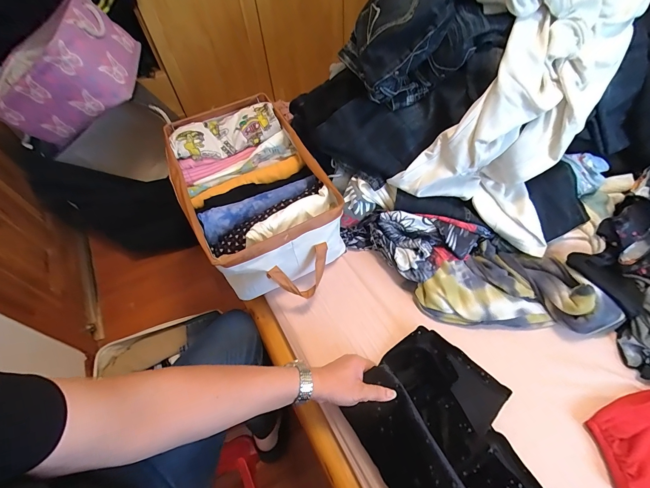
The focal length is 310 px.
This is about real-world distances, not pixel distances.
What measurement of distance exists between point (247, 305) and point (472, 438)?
1.605 ft

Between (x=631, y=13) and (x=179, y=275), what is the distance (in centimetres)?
144.0

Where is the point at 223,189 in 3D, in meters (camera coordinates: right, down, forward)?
(-0.243, -0.129, 0.750)

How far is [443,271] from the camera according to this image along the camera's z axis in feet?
2.09

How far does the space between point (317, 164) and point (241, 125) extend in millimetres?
237

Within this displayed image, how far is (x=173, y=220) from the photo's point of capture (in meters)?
1.42

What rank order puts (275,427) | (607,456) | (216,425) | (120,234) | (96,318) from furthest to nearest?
(120,234) → (96,318) → (275,427) → (607,456) → (216,425)

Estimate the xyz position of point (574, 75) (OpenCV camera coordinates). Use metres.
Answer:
(0.424, -0.286, 0.532)

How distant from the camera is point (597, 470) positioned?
484 millimetres

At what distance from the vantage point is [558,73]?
0.53m

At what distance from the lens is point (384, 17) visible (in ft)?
1.93

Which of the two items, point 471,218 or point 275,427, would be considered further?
point 275,427

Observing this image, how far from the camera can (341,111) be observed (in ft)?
2.19

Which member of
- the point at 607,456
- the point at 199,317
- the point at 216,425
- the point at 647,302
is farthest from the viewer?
the point at 199,317

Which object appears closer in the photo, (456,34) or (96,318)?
(456,34)

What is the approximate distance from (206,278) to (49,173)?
29.18 inches

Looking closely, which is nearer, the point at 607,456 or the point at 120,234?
the point at 607,456

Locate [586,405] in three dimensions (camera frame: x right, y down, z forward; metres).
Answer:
(0.446, 0.275, 0.536)

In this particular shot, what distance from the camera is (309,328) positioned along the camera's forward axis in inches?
26.46

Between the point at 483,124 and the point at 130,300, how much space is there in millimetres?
1324

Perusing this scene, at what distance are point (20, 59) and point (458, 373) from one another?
5.537ft

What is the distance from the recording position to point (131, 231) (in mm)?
1422

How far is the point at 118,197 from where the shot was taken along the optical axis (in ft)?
4.36
